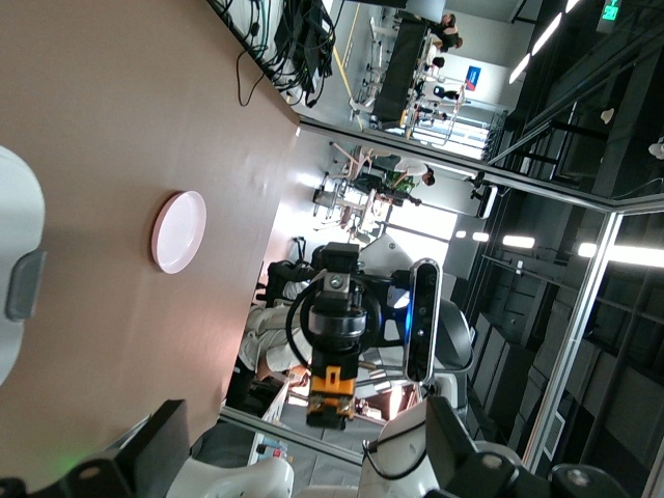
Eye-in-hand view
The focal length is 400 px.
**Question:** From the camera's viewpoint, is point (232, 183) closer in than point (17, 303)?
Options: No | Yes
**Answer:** No

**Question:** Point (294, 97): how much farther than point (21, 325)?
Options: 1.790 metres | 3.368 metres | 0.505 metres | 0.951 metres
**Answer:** 0.951 metres

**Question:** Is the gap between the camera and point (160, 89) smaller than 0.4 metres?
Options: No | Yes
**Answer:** No

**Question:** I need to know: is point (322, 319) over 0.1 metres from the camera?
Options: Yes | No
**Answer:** Yes

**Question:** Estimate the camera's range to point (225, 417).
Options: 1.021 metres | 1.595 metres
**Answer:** 1.595 metres

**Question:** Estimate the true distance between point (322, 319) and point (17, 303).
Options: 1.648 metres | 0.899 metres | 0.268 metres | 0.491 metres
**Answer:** 0.268 metres

